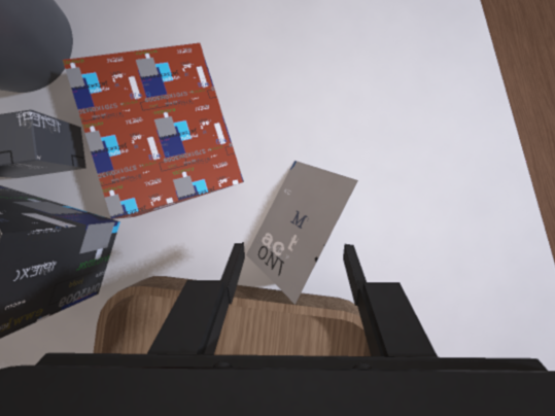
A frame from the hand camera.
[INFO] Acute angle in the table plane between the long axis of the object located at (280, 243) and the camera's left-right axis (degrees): 63
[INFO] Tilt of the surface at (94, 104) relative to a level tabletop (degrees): 16
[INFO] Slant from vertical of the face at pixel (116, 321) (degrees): 0
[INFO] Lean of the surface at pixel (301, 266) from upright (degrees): 43
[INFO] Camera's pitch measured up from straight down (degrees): 5
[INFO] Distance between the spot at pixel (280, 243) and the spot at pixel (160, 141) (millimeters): 125
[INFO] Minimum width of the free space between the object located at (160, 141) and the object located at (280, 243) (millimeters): 30
